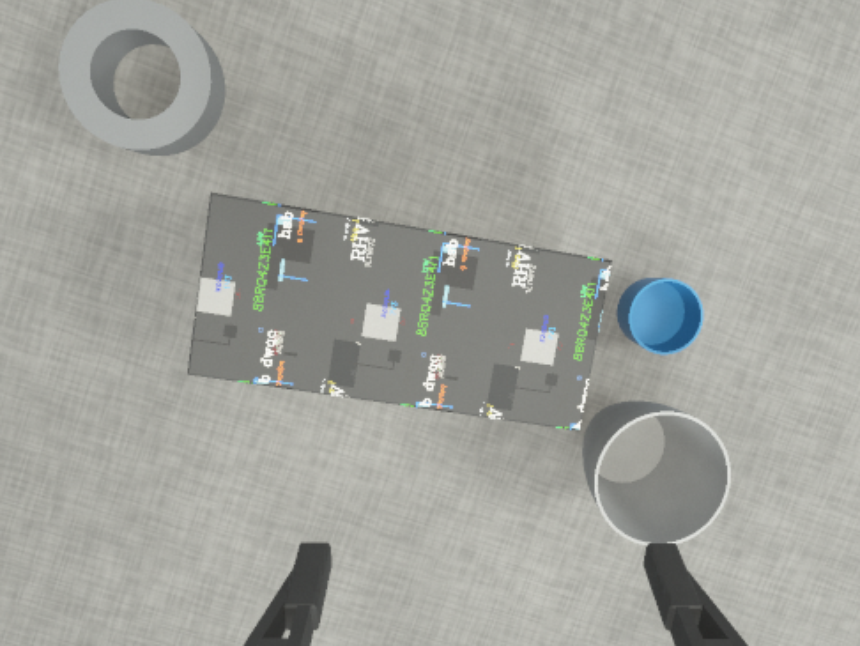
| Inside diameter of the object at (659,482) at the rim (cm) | 5.0 centimeters |
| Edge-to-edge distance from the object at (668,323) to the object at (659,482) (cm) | 2.0 centimeters |
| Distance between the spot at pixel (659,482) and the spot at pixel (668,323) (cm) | 6.8 centimeters |
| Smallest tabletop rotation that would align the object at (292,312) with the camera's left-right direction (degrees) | 9 deg |
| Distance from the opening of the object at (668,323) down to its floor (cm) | 1.4 centimeters |
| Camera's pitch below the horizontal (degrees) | 82 deg |
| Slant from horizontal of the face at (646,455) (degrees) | 0 deg |
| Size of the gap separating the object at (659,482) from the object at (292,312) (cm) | 2.1 centimeters |
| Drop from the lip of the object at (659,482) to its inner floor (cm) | 4.1 centimeters |
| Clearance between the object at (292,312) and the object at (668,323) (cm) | 2.8 centimeters |
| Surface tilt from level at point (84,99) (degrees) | 0 deg |
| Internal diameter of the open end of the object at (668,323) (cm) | 2.9 centimeters |
